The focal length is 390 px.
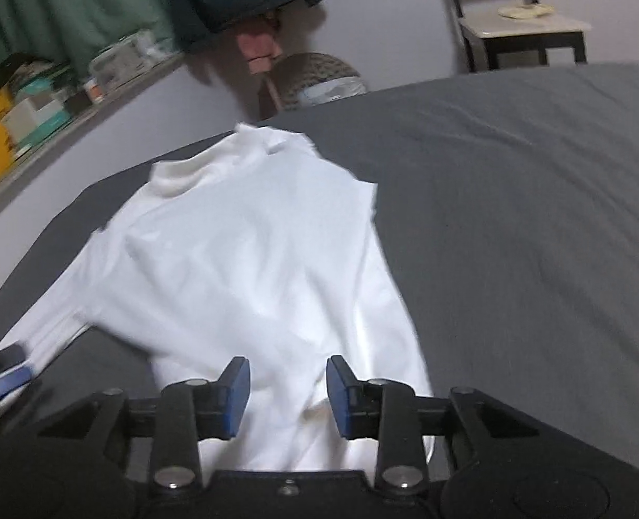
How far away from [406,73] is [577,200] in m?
1.658

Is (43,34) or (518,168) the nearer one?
(518,168)

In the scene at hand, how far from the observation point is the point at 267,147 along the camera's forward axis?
50.3 cm

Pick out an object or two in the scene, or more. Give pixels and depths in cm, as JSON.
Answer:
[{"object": "dark grey bed", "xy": [544, 236], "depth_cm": 26.6}]

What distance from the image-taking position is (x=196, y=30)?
3.954 feet

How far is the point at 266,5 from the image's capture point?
118.9cm

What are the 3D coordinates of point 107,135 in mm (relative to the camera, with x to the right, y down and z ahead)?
(-580, -353, 930)

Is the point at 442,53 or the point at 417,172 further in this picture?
the point at 442,53

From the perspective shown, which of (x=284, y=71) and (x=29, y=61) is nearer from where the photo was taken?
(x=29, y=61)

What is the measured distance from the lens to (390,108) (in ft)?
1.701

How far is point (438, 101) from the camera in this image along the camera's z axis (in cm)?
49.5

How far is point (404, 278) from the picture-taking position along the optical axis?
28.3 cm

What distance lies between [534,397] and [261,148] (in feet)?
1.434

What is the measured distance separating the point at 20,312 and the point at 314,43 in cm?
166.6

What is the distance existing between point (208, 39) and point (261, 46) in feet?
0.682

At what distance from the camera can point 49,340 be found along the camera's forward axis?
0.364 meters

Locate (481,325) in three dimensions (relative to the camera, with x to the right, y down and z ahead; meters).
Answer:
(0.103, 0.040, 0.230)

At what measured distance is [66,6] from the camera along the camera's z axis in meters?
1.034
